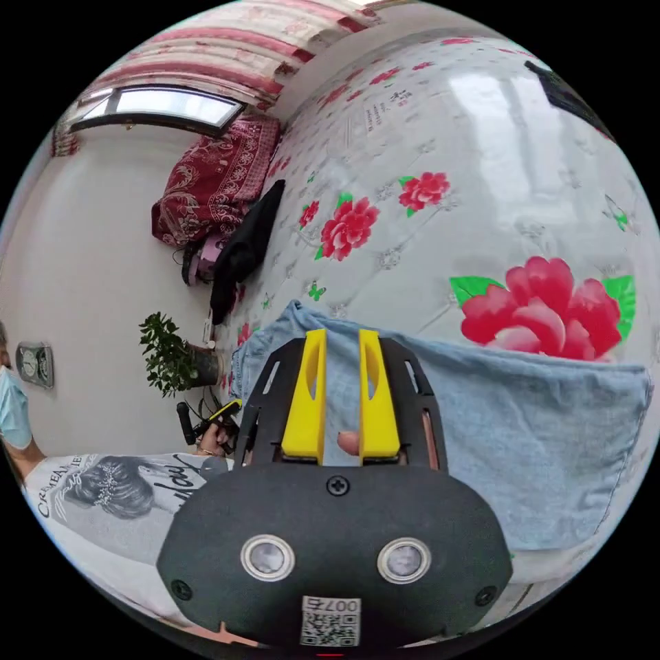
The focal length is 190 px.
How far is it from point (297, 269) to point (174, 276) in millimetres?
1288

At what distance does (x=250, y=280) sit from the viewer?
0.77 metres

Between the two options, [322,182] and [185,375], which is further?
[185,375]

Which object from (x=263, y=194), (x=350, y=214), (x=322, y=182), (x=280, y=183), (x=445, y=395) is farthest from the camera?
(x=263, y=194)

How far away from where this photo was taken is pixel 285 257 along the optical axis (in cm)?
55.1

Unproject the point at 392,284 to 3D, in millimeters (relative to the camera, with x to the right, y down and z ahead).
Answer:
(92, -79, 274)

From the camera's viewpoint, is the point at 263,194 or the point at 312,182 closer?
the point at 312,182

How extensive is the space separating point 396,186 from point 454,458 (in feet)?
1.41

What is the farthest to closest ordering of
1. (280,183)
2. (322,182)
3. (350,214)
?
1. (280,183)
2. (322,182)
3. (350,214)

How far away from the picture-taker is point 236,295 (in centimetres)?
90.7

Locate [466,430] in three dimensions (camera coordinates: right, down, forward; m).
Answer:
(0.154, 0.106, 0.172)

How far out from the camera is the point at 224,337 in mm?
1037

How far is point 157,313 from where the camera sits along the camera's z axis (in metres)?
0.72

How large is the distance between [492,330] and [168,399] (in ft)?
5.55

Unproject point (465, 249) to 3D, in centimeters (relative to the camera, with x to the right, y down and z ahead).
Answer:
(16.9, -11.0, 19.3)

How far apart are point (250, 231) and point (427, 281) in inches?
23.98

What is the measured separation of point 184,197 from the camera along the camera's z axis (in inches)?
29.50

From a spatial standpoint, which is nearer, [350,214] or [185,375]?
[350,214]

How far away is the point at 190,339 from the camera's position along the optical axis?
1248mm

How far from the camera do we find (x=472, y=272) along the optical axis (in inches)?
7.39

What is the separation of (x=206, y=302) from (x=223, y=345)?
1.757ft

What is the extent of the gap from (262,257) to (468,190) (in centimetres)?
67.2

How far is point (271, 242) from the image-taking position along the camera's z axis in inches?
25.85
